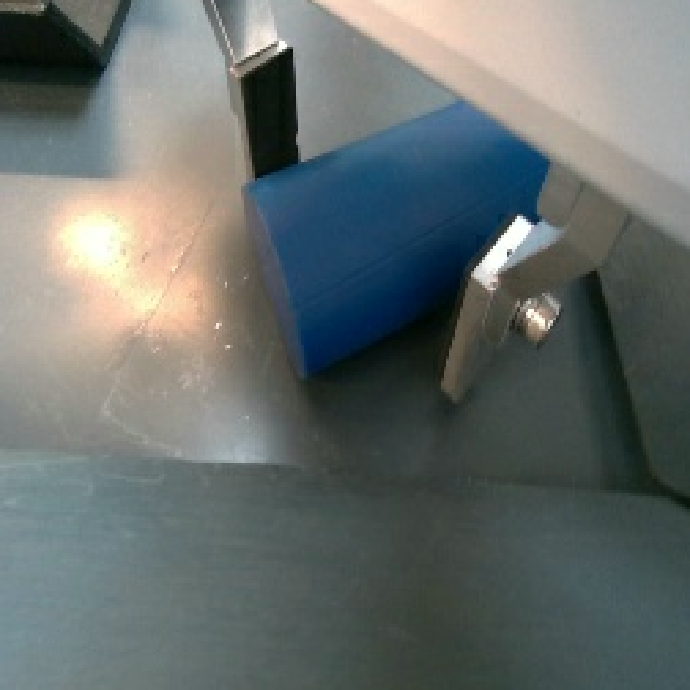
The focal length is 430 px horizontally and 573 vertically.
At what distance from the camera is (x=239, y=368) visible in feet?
0.457

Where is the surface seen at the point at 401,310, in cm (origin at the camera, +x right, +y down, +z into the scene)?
(1.7, -0.8, 12.7)

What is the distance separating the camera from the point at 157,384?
5.34 inches

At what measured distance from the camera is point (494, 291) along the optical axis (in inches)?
4.16

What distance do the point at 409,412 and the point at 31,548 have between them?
0.099 meters

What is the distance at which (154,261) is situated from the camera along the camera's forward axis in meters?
0.154

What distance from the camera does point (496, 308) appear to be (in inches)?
4.29

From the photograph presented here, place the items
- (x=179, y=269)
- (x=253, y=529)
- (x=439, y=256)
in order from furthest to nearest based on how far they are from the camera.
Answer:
(x=179, y=269), (x=439, y=256), (x=253, y=529)

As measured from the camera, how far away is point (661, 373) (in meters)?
0.126

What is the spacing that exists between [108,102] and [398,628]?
20.0 cm

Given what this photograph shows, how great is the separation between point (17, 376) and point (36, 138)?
8.8 centimetres

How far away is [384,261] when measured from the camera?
119 millimetres

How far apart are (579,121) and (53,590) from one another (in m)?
0.106

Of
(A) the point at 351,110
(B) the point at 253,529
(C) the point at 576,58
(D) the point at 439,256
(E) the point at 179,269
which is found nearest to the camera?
(C) the point at 576,58

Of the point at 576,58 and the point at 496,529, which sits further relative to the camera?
the point at 496,529

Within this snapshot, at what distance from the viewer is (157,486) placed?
10.4 centimetres

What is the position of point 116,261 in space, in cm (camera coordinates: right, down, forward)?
(-8.4, -2.3, 15.4)

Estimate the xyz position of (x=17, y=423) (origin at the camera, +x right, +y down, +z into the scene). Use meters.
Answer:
(-0.101, 0.018, 0.129)

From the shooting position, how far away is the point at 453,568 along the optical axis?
0.088 meters

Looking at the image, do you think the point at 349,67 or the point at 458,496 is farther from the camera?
the point at 349,67

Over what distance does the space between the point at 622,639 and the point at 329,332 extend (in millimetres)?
79

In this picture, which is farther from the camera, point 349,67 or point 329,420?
point 349,67

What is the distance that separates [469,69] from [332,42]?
6.44 inches
